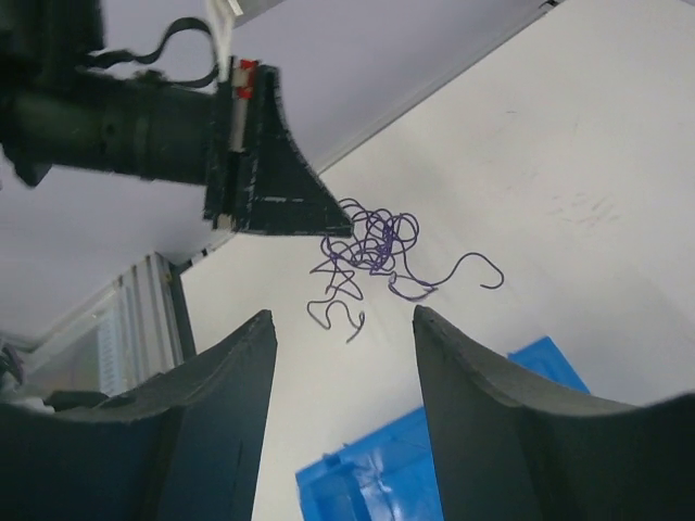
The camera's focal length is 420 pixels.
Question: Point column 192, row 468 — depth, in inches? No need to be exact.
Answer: 3

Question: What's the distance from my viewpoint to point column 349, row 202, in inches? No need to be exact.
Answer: 21

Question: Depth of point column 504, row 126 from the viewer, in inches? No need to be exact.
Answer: 19

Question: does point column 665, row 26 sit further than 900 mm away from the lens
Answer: no

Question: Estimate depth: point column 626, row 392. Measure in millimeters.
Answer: 335

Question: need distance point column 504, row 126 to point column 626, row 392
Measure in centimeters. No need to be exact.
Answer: 31

